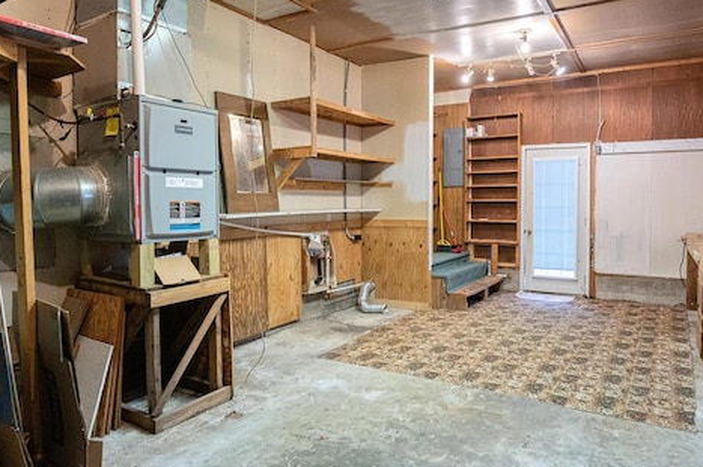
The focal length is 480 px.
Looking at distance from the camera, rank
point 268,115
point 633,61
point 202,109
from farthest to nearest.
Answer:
point 633,61 > point 268,115 > point 202,109

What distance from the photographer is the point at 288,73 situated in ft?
16.0

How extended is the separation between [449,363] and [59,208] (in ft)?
8.90

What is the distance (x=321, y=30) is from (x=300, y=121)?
918mm

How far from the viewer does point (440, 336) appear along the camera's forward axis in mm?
4414

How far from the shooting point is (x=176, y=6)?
3387 mm

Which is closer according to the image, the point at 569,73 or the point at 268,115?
the point at 268,115

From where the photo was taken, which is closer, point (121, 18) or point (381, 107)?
point (121, 18)

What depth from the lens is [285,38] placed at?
15.8ft

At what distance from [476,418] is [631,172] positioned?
4.59m

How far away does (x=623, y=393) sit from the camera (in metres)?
2.98

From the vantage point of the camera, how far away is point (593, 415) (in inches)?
107

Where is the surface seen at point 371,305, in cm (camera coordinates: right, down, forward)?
(24, 84, 567)

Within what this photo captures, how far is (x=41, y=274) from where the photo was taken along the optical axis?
303 cm

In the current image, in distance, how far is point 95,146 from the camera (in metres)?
2.89

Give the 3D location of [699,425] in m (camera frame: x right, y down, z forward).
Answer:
(1.92, 1.06, 2.54)

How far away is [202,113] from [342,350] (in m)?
2.22

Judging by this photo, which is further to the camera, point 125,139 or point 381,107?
point 381,107

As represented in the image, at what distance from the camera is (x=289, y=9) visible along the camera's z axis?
4.23 metres

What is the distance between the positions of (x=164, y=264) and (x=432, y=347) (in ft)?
7.47

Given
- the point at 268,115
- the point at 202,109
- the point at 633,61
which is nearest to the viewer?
the point at 202,109

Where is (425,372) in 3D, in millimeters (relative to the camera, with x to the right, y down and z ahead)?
(541, 1006, 3479)

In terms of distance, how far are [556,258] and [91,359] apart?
5664mm
